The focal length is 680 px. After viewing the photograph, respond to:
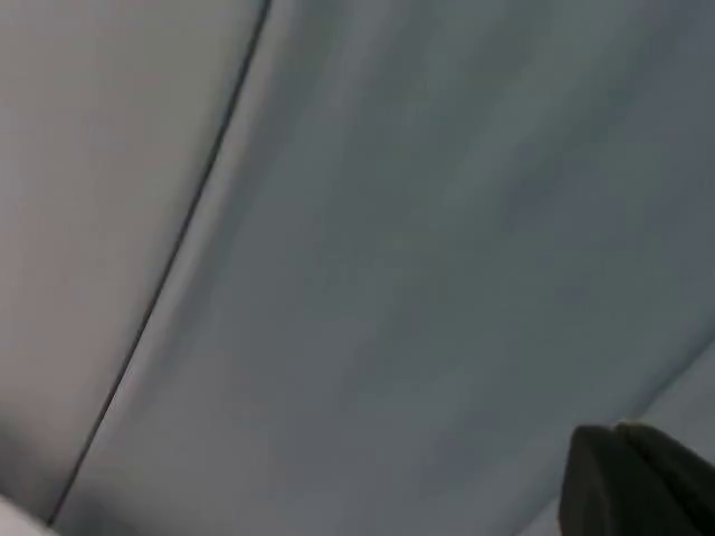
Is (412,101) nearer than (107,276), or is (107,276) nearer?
(412,101)

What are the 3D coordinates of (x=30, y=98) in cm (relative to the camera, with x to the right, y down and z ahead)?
(-29.2, -17.0, 61.6)

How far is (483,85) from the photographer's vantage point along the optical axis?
0.514 meters

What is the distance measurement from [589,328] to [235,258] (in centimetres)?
31.8

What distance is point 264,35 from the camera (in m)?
0.541

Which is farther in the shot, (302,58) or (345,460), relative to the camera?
(345,460)

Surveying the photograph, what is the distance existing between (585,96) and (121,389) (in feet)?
1.759

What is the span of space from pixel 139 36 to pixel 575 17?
0.344 meters

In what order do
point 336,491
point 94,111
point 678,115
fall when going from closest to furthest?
1. point 678,115
2. point 94,111
3. point 336,491

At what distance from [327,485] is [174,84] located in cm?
42.2

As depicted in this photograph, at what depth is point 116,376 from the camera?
0.729m

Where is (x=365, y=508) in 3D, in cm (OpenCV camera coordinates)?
(1.0, 23.2, 71.5)

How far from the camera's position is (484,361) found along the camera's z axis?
24.07 inches

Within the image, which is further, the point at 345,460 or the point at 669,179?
the point at 345,460

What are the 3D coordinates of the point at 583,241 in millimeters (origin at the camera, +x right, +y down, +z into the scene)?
(181, -37, 545)

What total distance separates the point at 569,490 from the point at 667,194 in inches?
17.90

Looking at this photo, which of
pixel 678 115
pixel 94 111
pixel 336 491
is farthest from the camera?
pixel 336 491

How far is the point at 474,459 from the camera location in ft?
2.152

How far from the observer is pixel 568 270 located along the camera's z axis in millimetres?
558

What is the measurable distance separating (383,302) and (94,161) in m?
0.294

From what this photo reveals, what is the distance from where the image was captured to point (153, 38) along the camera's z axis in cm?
56.5

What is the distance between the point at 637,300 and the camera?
55.6 centimetres

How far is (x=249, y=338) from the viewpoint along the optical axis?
0.665 m
